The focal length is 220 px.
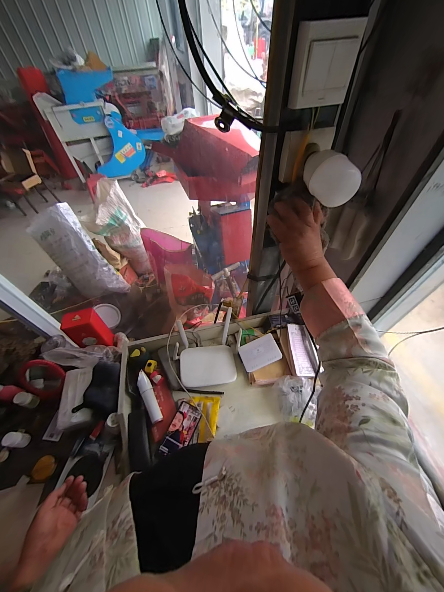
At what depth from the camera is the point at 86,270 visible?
56.65 inches

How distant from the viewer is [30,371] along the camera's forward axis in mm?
713

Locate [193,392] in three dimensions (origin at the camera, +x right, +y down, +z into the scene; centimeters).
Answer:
(-9.4, 32.1, 71.3)

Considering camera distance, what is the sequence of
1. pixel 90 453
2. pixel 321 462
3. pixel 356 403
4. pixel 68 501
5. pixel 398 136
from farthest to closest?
pixel 90 453
pixel 68 501
pixel 398 136
pixel 356 403
pixel 321 462

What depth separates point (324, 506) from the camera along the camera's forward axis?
0.597ft

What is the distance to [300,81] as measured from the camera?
313mm

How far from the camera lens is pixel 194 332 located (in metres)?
0.779

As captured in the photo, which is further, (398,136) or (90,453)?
(90,453)

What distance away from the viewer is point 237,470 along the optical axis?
0.249 m

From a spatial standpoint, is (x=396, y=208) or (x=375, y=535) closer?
(x=375, y=535)

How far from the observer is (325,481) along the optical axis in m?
0.198

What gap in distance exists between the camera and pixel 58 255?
1.404 m

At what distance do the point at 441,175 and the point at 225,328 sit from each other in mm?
644

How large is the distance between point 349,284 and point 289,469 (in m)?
0.522

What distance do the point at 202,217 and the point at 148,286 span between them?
79.7 cm

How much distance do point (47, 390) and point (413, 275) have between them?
49.05 inches

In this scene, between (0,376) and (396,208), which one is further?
(0,376)

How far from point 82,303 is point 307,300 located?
1.596 metres

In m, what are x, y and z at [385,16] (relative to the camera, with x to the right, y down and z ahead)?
(0.276, -0.473, 0.364)

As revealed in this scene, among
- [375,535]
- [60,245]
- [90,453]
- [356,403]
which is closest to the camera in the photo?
[375,535]

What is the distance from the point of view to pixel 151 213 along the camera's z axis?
8.431 feet

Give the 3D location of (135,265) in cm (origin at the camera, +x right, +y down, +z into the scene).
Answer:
(-73.7, -26.0, 183.3)

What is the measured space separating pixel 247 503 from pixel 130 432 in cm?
54.7
